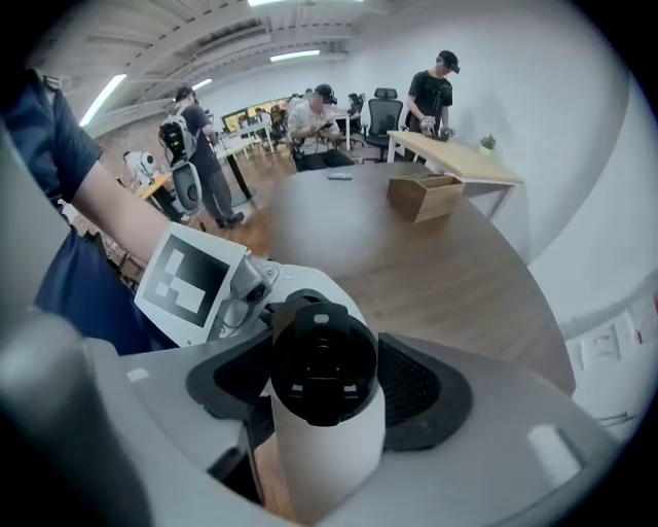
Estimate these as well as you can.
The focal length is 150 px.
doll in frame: No.
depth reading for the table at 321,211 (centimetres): 48.7
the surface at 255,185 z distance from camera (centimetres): 213.9
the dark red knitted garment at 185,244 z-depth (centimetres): Not in this picture.
